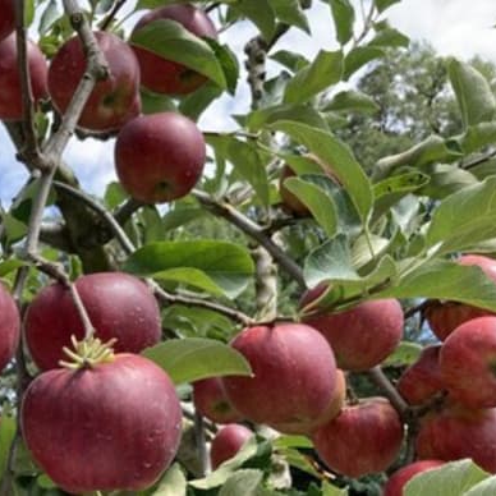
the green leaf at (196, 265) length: 2.8in
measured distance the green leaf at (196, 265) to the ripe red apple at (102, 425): 7.6in
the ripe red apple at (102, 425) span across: 2.9in
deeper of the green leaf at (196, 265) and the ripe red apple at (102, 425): the green leaf
